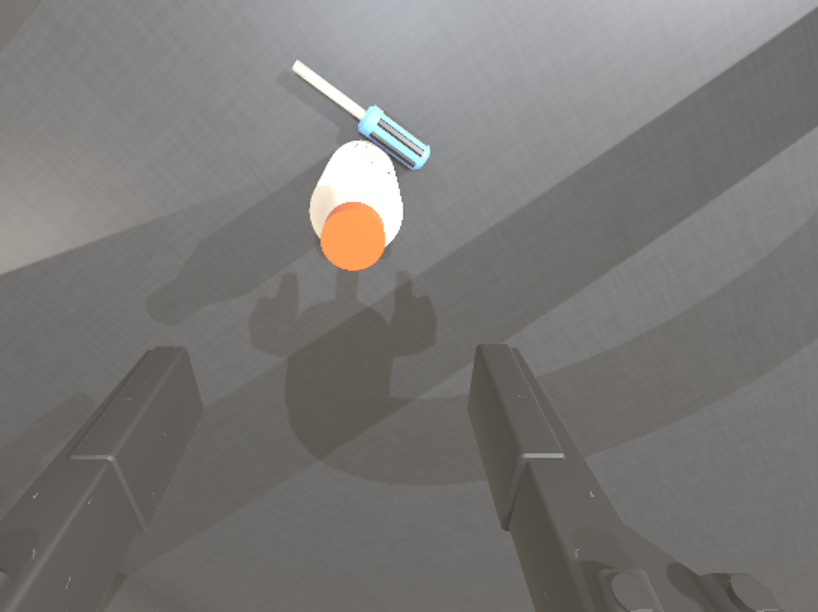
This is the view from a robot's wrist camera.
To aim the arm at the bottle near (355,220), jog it zero centimetres to the right and one centimetre up.
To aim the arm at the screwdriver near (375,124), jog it one centimetre to the right and four centimetres up.
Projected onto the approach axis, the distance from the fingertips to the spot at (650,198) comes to twenty-three centimetres.
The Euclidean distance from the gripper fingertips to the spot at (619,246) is thirty-two centimetres.
